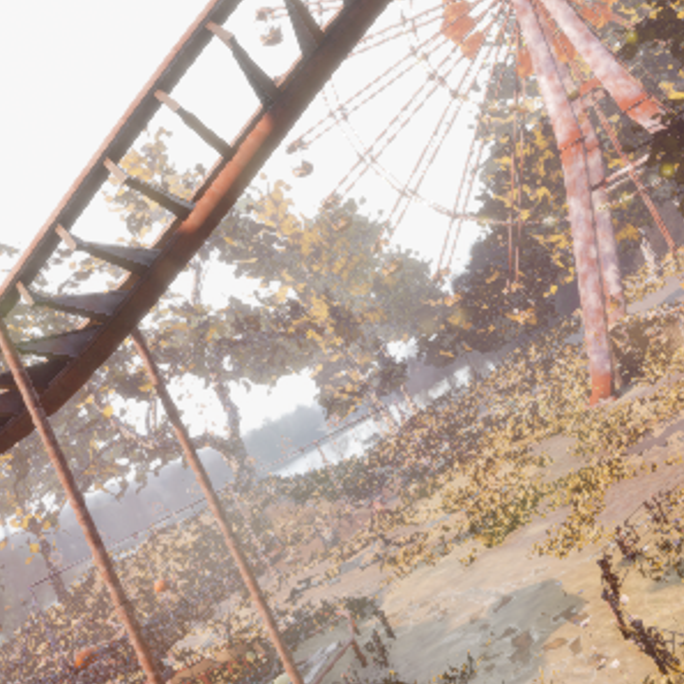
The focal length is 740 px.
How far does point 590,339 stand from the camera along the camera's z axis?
46342 mm

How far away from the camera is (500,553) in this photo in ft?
82.4

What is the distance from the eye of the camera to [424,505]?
137ft

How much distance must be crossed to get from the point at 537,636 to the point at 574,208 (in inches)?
1345

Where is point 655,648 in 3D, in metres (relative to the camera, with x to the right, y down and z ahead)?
(6.00, 5.85, 14.26)

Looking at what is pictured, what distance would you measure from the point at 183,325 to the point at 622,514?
121ft

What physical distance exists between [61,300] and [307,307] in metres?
70.8

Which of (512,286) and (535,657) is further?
(512,286)

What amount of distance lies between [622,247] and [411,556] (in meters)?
41.8

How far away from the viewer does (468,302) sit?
234 feet

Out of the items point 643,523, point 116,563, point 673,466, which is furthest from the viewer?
point 116,563

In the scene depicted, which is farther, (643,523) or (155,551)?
(155,551)

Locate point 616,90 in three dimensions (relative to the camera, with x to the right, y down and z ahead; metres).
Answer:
(16.63, -15.28, 44.42)

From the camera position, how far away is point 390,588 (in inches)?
1081

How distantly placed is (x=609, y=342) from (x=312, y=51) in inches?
1621

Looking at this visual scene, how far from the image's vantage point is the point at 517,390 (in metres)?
70.3

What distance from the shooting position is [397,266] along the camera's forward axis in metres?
56.5

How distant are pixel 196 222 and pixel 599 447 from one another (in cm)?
2986

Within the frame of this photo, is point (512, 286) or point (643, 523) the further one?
point (512, 286)

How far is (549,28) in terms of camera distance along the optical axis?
50442 mm

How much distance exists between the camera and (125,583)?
176ft

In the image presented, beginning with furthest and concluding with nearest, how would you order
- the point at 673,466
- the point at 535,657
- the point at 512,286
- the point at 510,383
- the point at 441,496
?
1. the point at 510,383
2. the point at 512,286
3. the point at 441,496
4. the point at 673,466
5. the point at 535,657

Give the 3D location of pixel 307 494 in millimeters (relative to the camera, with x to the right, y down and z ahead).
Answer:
(-2578, 11294, 55346)
